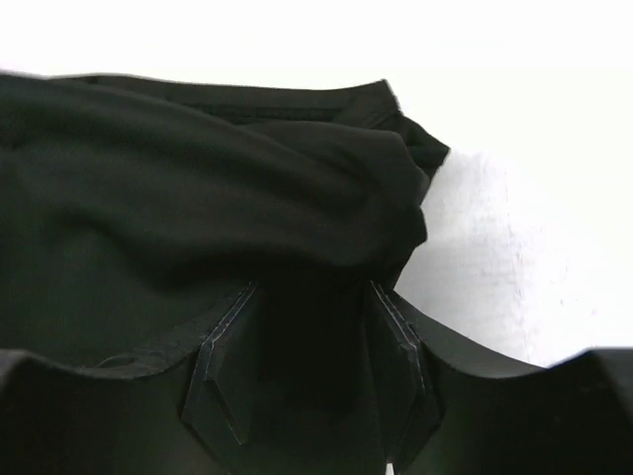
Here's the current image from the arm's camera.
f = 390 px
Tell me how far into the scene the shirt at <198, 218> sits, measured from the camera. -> Estimated at 0.136 m.
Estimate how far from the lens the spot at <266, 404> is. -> 0.149 m, roughly.
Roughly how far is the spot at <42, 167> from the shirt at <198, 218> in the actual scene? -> Looks like 0.065 m.
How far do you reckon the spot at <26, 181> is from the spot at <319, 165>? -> They're about 0.111 m apart.
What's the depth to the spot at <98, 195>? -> I'd estimate 0.142 m.
